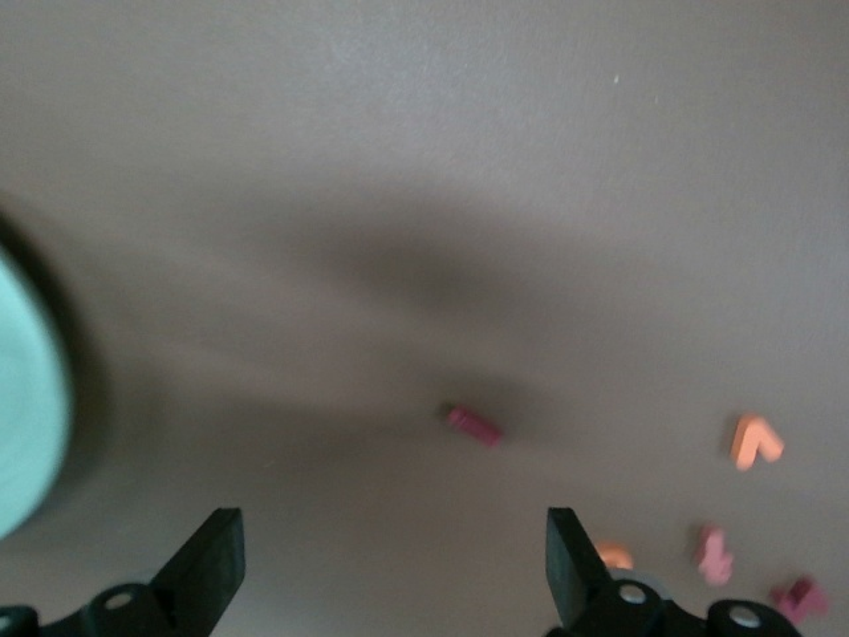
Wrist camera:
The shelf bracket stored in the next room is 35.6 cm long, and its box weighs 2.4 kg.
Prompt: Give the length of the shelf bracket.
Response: 35.6 cm

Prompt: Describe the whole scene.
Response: A plain greyish surface with soft shadows holds a few small pink and orange pieces, mostly toward the lower right. Part of a round, pale turquoise object shows at the left edge. Two black gripper fingers reach in from the bottom.

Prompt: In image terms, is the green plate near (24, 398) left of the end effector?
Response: yes

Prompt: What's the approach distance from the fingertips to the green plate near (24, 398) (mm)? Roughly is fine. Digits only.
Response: 64

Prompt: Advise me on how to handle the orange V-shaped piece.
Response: Take it lightly by one of its arms, since it is small and could slip away.

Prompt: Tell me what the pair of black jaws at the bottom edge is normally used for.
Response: Gripping and picking up objects.

